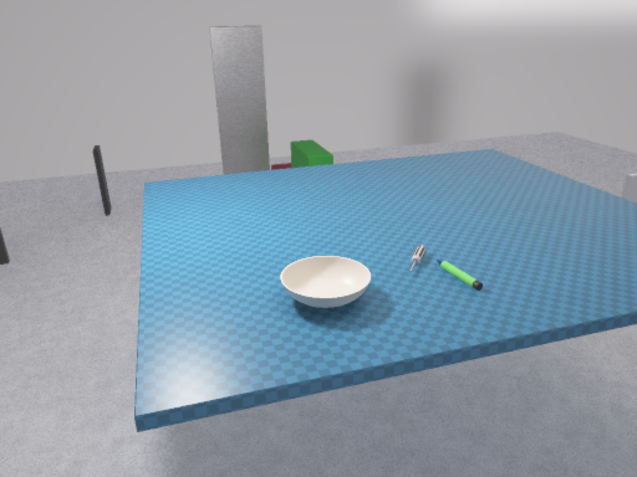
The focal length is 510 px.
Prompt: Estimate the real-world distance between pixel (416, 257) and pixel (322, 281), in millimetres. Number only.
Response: 221

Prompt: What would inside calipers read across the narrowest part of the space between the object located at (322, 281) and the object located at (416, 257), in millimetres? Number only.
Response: 113

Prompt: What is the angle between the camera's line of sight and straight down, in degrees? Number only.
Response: 66

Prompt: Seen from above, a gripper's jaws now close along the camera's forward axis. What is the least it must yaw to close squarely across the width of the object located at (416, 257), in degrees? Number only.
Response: 68

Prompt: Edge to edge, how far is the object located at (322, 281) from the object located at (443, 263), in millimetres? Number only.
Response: 191

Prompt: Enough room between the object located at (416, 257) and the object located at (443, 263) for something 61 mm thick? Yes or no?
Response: No.

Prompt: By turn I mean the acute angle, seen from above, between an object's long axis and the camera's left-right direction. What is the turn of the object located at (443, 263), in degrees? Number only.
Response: 64

